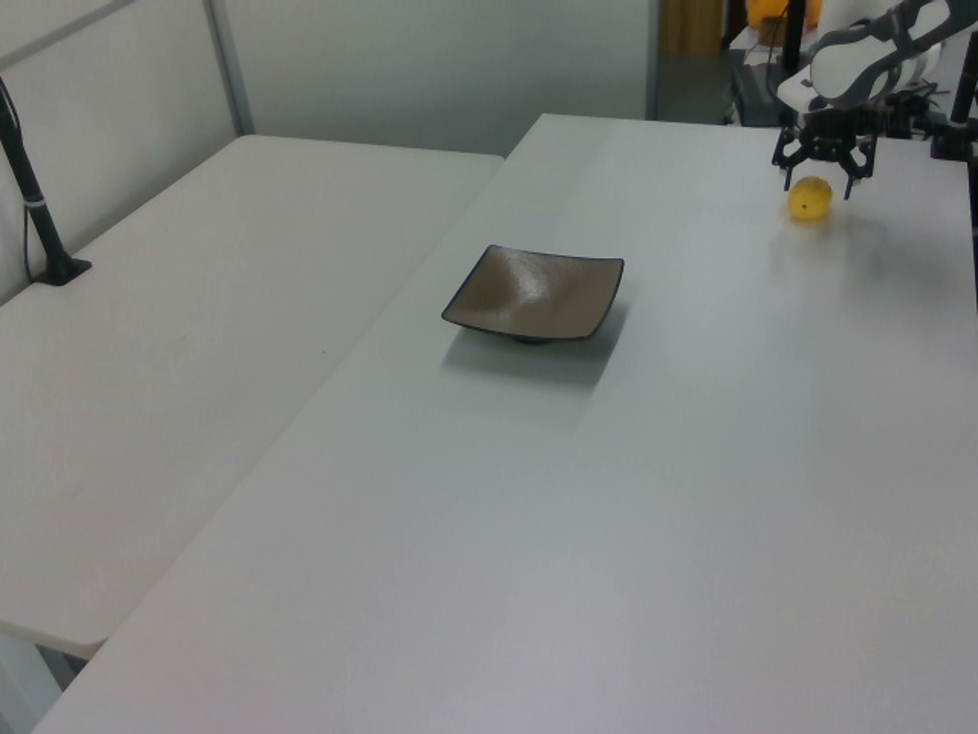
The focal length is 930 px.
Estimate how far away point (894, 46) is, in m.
1.136
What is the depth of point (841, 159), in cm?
143.7
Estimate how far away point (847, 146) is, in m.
1.425
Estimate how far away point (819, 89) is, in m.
1.241
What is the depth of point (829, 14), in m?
1.289
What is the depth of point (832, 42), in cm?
120.9
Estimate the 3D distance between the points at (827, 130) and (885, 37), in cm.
25.9
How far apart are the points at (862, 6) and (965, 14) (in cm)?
22.0
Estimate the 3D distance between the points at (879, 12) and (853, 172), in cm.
26.6
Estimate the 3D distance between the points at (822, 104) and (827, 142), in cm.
10.0
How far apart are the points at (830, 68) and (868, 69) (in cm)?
5.1
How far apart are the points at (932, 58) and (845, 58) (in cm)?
14.1
